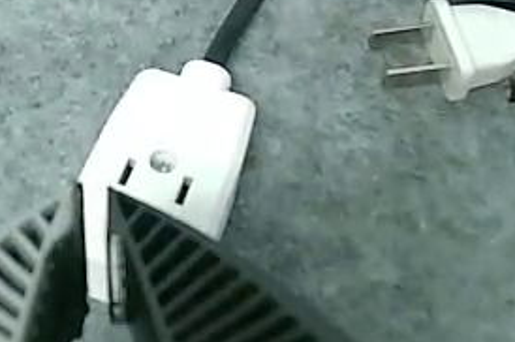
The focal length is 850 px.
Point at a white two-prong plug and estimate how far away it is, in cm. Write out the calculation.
Pixel: (478, 44)
Endpoints: (458, 7), (493, 84)
Span in pixels = √((493 − 458)² + (84 − 7)²) = 85 px
Actual span ≈ 2.0 cm
Depth = focal length × actual span ÷ span in pixels = 850 × 2.0 ÷ 85 = 20.0 cm
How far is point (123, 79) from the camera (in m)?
0.206
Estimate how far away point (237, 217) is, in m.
0.187
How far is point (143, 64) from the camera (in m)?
0.208
